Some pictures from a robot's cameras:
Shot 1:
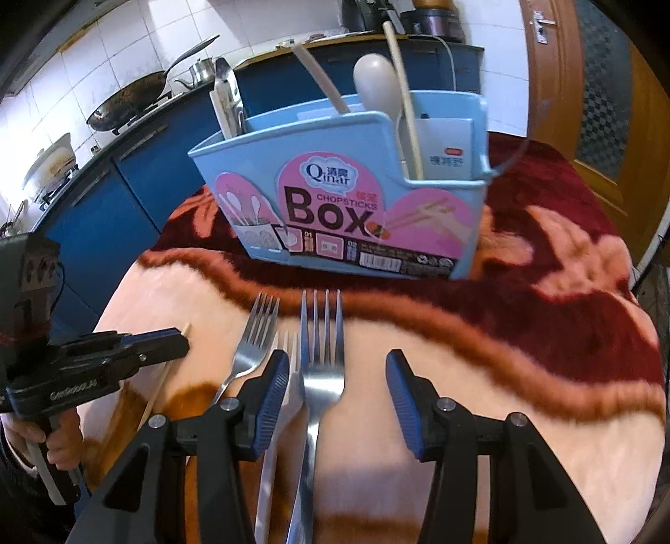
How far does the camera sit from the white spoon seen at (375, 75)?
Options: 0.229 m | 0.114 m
0.114 m
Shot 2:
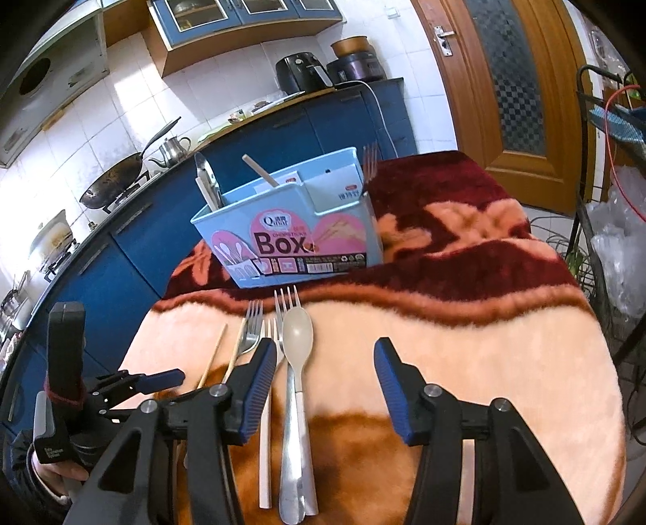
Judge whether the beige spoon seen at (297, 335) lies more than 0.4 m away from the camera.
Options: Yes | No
No
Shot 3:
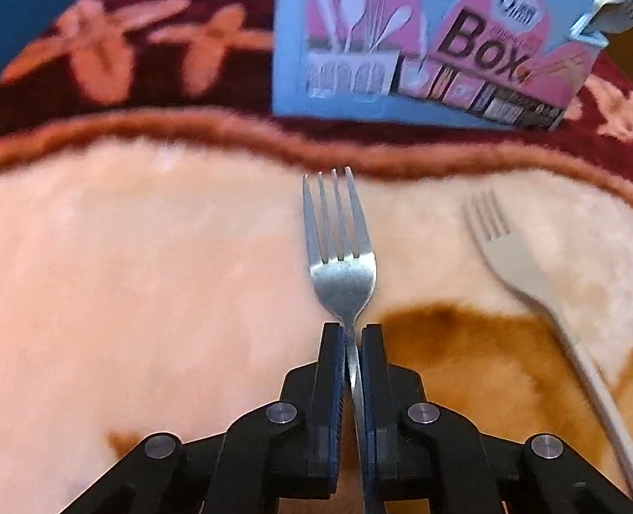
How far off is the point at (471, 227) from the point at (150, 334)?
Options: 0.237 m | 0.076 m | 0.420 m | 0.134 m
0.134 m
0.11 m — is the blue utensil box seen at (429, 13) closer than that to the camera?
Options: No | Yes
No
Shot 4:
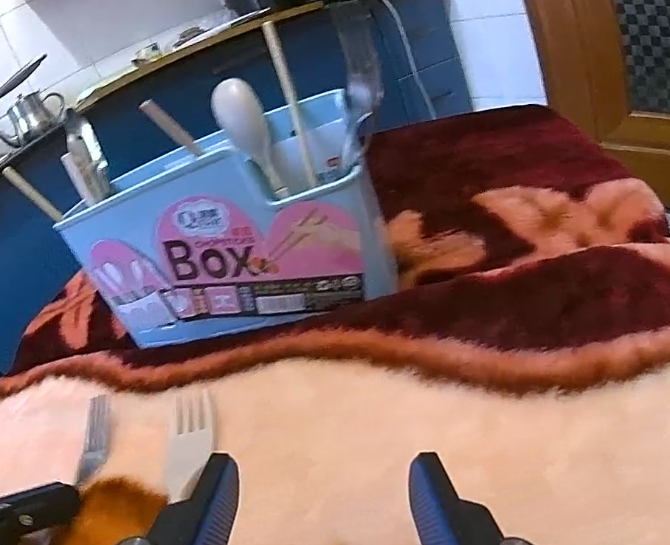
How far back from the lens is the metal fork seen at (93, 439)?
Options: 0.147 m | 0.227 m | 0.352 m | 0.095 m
0.227 m
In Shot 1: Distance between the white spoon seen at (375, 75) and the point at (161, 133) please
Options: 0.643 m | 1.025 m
0.643 m
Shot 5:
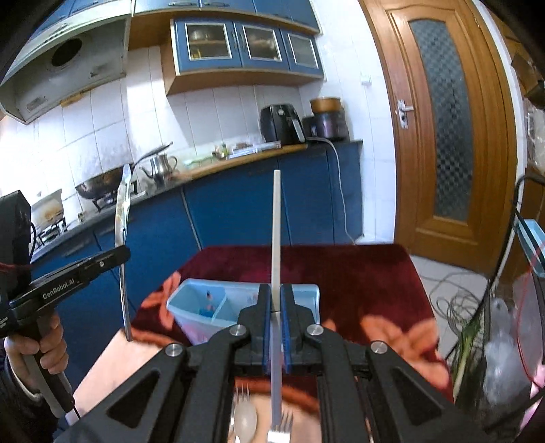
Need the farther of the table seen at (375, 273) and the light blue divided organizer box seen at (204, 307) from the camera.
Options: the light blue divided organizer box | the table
the table
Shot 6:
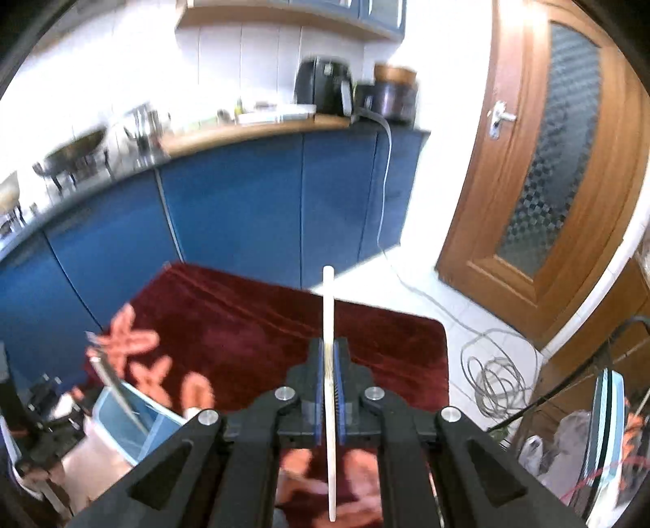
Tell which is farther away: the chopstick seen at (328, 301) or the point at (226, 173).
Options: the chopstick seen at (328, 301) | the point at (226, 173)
the point at (226, 173)
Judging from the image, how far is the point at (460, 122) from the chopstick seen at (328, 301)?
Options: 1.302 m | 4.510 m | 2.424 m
1.302 m
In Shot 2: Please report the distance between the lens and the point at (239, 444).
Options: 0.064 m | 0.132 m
0.064 m
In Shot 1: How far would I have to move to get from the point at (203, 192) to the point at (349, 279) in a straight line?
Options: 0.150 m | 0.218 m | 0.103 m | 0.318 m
0.318 m
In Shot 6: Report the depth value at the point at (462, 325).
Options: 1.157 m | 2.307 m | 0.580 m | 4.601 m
1.157 m
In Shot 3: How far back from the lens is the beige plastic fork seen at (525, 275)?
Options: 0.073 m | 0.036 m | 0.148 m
0.148 m
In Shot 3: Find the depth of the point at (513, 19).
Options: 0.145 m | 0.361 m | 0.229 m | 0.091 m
0.145 m
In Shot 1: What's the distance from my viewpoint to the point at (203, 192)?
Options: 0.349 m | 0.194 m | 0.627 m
0.349 m
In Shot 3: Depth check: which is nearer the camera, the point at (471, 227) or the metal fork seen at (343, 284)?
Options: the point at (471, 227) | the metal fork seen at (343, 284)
the metal fork seen at (343, 284)
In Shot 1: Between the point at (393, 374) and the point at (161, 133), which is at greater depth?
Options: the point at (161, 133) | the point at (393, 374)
the point at (161, 133)
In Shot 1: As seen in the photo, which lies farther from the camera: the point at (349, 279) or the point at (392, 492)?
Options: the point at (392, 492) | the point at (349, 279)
the point at (349, 279)
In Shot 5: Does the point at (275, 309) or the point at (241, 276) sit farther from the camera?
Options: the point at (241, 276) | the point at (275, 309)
the point at (241, 276)
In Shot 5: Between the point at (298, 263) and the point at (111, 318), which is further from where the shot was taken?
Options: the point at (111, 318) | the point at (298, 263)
the point at (111, 318)
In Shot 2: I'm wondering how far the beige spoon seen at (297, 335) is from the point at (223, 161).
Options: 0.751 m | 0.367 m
0.751 m
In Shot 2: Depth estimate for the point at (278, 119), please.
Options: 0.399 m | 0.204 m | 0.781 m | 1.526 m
0.781 m
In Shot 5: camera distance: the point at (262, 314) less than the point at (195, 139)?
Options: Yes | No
Yes
